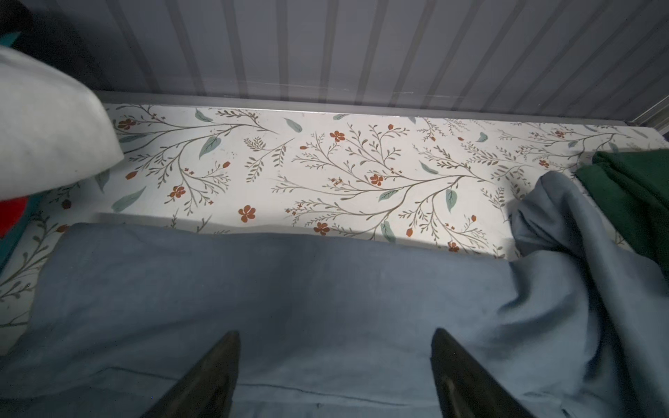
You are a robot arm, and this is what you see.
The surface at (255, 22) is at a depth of 26.7cm.
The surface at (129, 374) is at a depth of 15.6cm.
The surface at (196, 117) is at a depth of 27.8cm.
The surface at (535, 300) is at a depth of 20.9cm.
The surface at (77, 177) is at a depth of 15.9cm.
